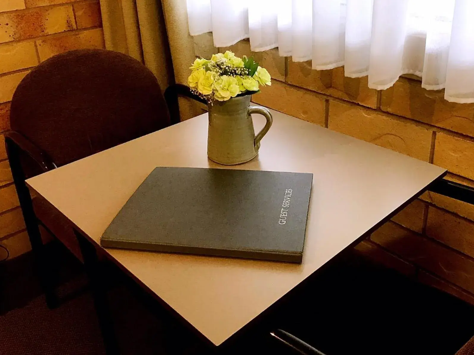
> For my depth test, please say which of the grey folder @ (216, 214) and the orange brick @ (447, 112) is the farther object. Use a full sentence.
In this photo, of the grey folder @ (216, 214) and the orange brick @ (447, 112), the more distant one is the orange brick.
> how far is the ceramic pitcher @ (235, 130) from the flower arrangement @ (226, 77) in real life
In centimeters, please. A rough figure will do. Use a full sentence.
Measured in 3D, the distance from the flower arrangement @ (226, 77) to the ceramic pitcher @ (235, 130) is 11 cm.
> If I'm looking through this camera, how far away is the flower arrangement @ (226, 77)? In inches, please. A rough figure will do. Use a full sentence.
The flower arrangement @ (226, 77) has a depth from the camera of 53 in.
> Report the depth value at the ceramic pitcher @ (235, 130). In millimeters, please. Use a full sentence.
From the lens, the ceramic pitcher @ (235, 130) is about 1397 mm away.
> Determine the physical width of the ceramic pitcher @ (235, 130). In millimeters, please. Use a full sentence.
The breadth of the ceramic pitcher @ (235, 130) is about 139 mm.
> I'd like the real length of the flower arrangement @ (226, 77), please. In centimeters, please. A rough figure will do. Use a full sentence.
The real-world length of the flower arrangement @ (226, 77) comes to approximately 16 cm.
